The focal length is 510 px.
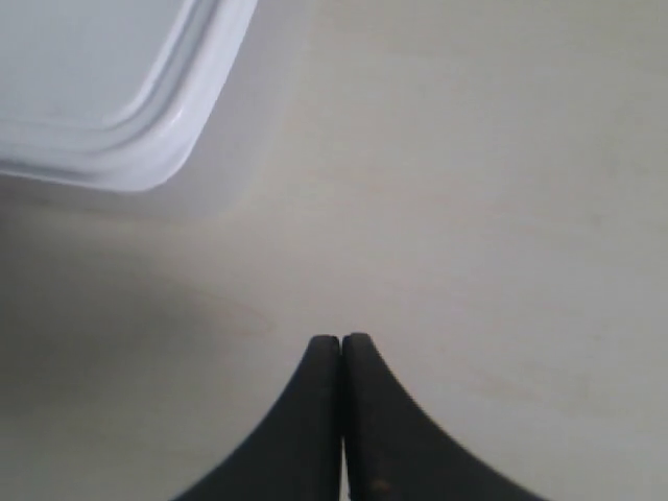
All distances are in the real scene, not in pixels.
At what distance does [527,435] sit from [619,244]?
6.5 cm

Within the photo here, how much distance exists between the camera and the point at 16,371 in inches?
7.26

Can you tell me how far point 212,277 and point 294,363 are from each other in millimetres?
43

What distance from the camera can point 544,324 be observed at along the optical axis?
0.158m

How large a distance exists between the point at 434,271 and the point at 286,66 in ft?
0.322

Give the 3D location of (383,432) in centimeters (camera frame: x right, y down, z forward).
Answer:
(0.8, 3.0, 7.7)

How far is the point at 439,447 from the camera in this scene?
7.3 cm

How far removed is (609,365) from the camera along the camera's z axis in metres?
0.151

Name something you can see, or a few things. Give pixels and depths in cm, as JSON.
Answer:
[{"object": "container", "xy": [95, 85], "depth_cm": 13.4}]

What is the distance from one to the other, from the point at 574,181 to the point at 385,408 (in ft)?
0.390

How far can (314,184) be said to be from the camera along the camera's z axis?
185 millimetres

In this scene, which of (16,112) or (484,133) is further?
(484,133)

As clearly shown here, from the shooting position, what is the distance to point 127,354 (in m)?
0.179

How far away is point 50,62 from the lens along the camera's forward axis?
0.139 m

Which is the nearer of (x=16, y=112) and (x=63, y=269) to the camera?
(x=16, y=112)

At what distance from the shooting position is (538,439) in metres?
0.149

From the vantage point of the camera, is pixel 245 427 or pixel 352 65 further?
pixel 352 65

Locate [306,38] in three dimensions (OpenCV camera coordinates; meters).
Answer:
(-0.010, -0.076, 0.203)
